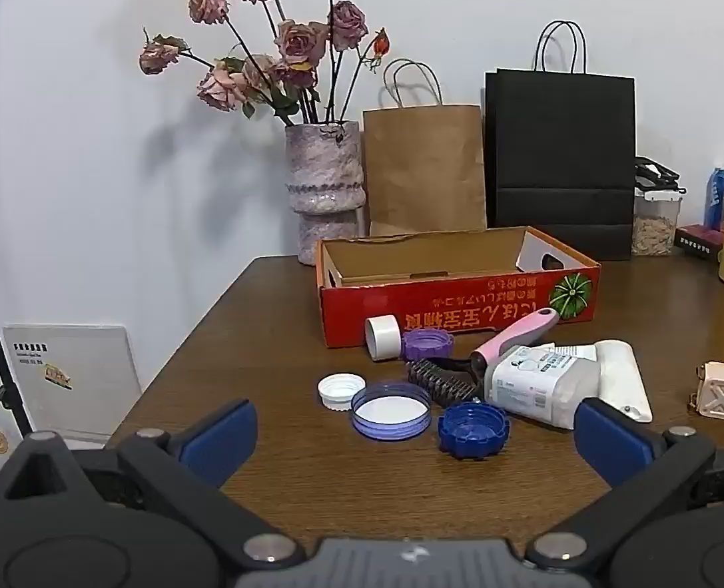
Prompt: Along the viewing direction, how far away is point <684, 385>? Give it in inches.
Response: 16 inches.

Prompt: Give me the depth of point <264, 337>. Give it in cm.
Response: 58 centimetres.

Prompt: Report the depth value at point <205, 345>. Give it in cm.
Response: 57 centimetres.

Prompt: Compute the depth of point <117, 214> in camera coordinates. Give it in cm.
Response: 96 centimetres.

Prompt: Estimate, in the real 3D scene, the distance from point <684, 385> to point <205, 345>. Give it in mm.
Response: 523 millimetres.

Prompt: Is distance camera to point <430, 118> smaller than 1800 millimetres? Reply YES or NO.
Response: YES.

